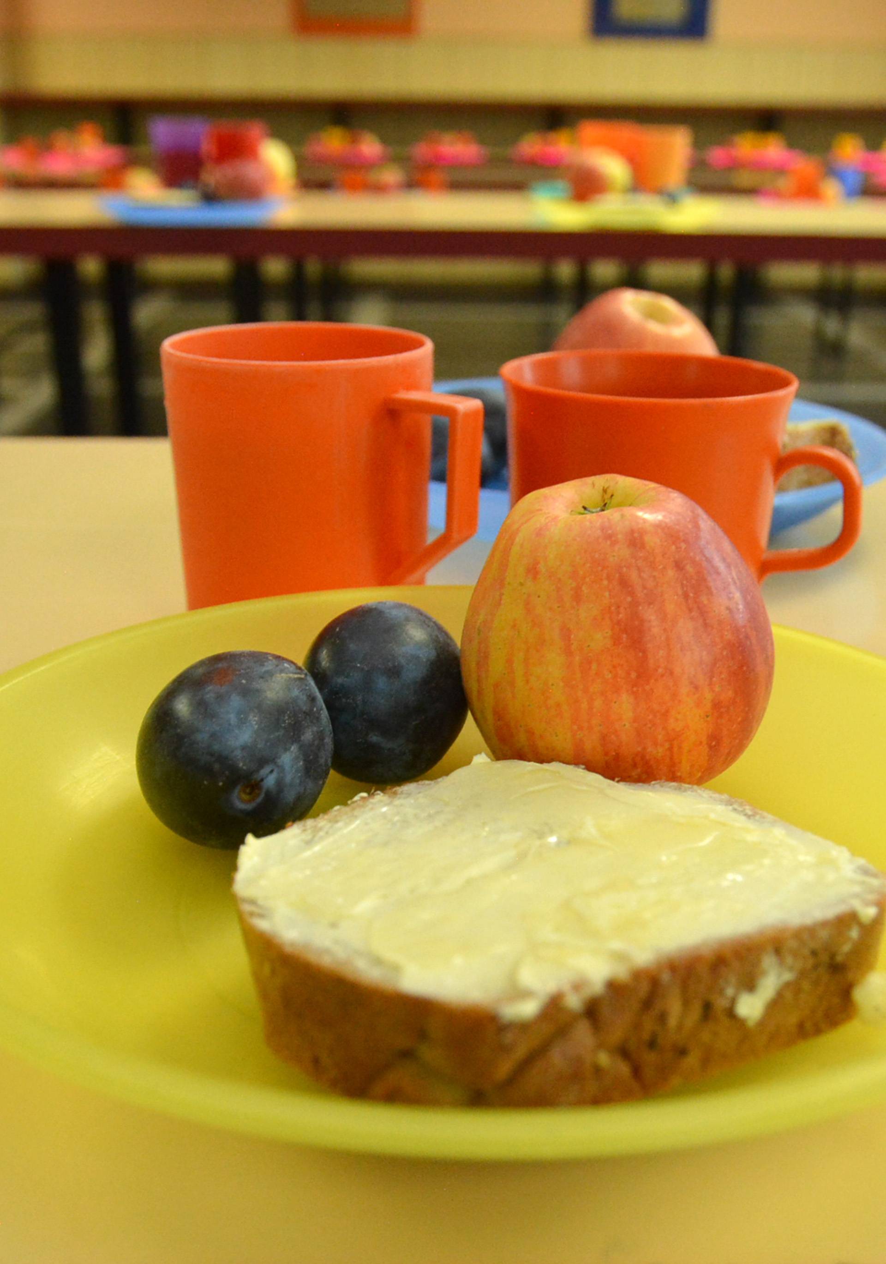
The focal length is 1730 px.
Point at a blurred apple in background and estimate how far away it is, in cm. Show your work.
Position in the image: (636, 325)
Edge pixels: (568, 324), (707, 330)
Apparent span = √((707 - 568)² + (330 - 324)²) = 139 px
Actual span ≈ 6.1 cm
Depth = focal length × actual span / apparent span = 1730 × 6.1 / 139 = 75.9 cm
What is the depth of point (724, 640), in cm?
50.9
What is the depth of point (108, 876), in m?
0.474
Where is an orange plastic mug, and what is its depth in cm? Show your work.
Position in the image: (673, 438)
Edge pixels: (505, 384), (859, 498)
Apparent span = √((859 - 505)² + (498 - 384)²) = 372 px
Actual span ≈ 12.5 cm
Depth = focal length × actual span / apparent span = 1730 × 12.5 / 372 = 58.1 cm
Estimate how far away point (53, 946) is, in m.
0.447
